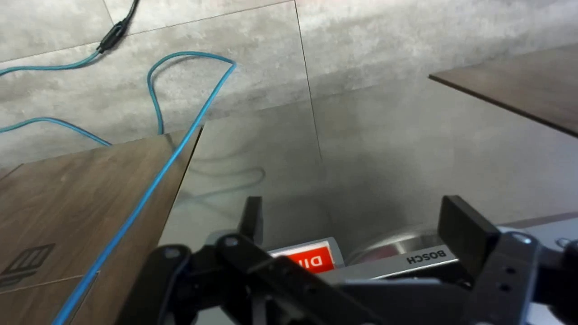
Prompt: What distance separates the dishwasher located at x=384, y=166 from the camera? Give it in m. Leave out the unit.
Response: 0.498

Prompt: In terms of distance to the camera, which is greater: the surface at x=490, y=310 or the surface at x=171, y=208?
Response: surface at x=171, y=208

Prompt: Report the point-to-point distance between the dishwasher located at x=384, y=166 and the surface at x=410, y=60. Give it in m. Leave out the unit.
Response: 0.587

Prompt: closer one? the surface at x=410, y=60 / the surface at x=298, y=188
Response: surface at x=298, y=188

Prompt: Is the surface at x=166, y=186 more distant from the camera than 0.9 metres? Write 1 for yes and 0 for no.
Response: 0

